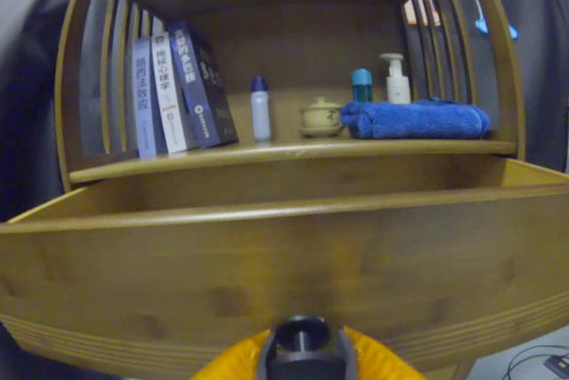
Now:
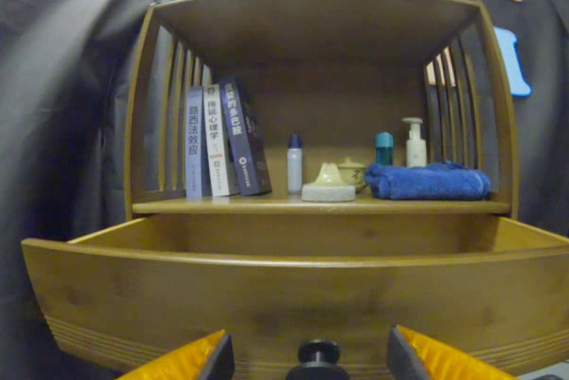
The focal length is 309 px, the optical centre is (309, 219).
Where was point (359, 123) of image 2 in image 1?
[332, 67]
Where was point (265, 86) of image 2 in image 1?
[223, 33]
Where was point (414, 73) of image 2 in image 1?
[392, 12]
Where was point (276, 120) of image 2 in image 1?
[237, 66]
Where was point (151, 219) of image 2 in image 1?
[96, 186]
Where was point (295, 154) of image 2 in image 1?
[260, 97]
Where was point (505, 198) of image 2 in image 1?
[509, 137]
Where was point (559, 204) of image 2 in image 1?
[551, 153]
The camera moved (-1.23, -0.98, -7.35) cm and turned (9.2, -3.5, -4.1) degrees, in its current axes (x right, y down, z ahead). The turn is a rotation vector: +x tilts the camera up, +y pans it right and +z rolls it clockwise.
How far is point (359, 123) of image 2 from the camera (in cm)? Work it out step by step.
Match in image 1: (332, 67)
Lens distortion: too large to triangulate
Estimated depth: about 70.3 cm
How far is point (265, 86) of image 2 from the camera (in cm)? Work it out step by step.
Match in image 1: (223, 33)
Lens distortion: too large to triangulate
Estimated depth: about 69.5 cm
